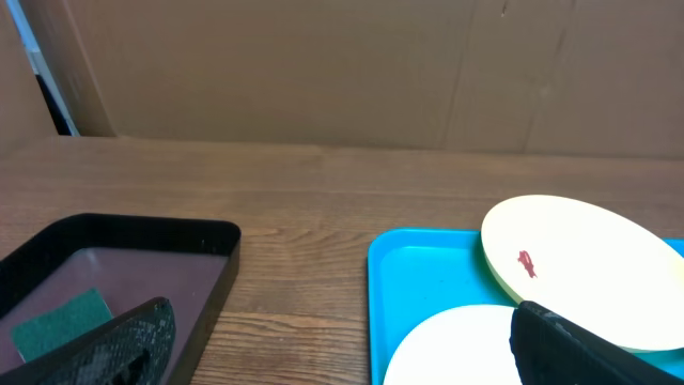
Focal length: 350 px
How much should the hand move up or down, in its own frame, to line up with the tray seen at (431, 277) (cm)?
down: 15.1
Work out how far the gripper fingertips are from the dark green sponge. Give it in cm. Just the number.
26.4
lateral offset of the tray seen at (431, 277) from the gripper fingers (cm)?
right: 8.5
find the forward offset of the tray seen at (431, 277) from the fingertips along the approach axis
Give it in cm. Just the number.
19.8
